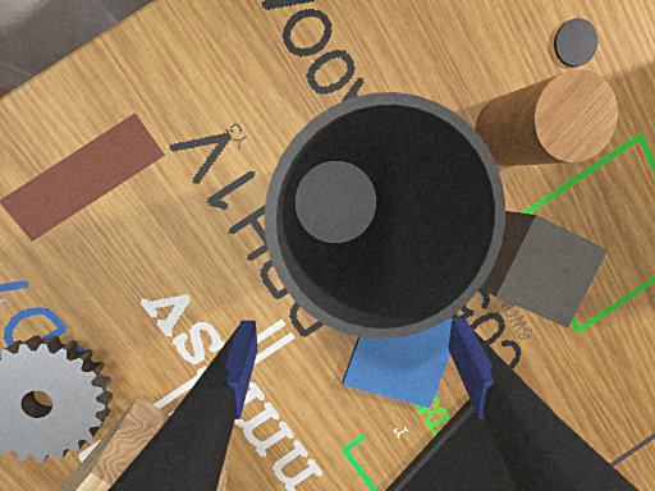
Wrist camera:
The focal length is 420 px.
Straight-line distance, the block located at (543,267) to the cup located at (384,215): 73 millimetres.
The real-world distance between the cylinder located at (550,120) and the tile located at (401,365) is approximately 135 millimetres.
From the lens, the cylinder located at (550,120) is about 165 millimetres away.
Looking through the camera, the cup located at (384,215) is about 195 millimetres away.
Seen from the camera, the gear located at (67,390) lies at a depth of 196 millimetres.
